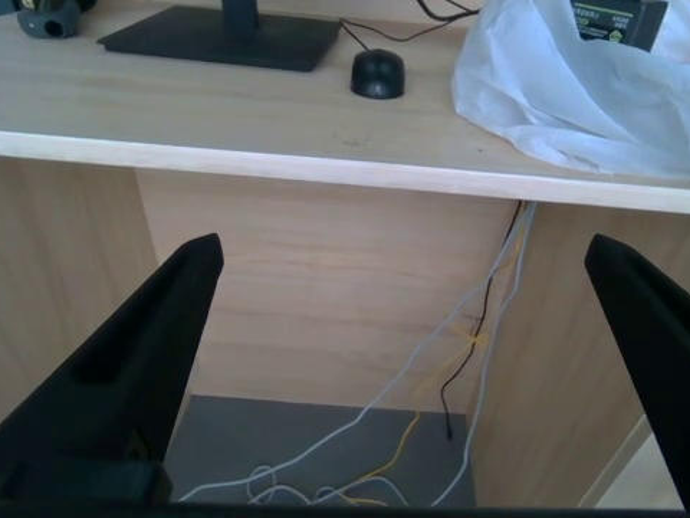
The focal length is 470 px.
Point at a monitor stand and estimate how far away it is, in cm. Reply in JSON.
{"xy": [235, 36], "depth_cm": 50.5}
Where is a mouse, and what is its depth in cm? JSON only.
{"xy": [378, 69], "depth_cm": 40.6}
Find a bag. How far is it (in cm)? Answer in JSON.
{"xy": [687, 110], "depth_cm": 24.8}
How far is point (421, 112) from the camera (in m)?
0.389
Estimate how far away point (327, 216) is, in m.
0.852
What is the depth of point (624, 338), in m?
0.112
